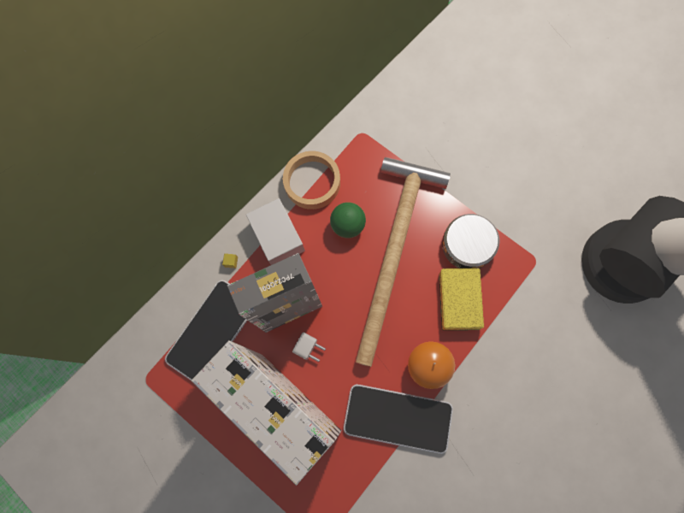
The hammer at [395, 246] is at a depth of 87.1 centimeters.
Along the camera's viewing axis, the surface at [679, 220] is 71.9 centimeters out.
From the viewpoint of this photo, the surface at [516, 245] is 89.0 centimeters away.
